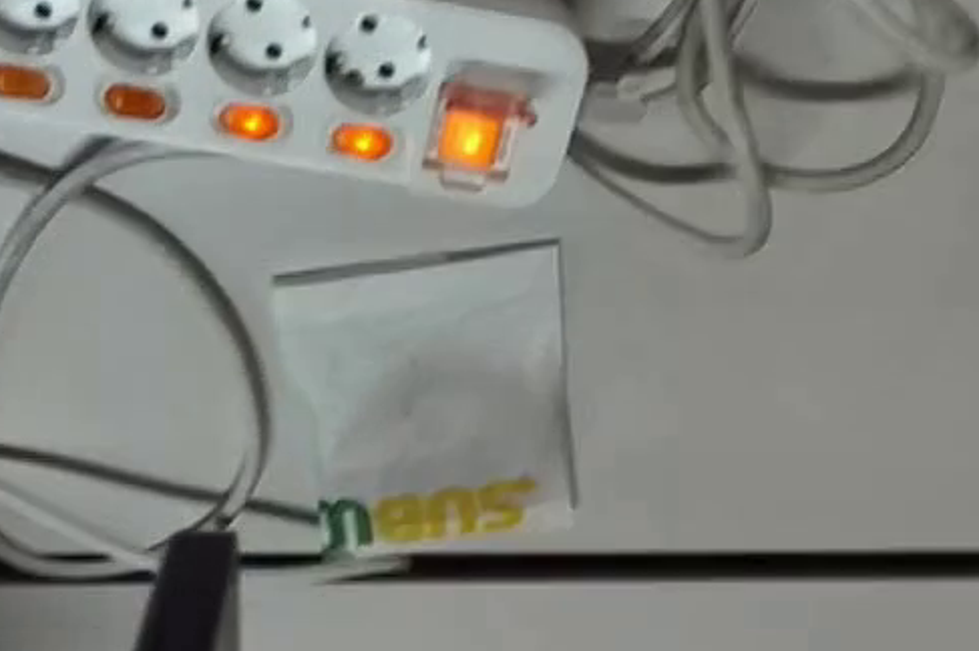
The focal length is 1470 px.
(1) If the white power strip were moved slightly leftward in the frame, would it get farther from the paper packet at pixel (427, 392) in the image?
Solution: Yes.
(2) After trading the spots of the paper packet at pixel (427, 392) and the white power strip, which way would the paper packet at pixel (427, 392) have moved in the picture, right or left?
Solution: Left.
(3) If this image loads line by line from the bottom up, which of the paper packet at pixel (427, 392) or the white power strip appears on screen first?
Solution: The paper packet.
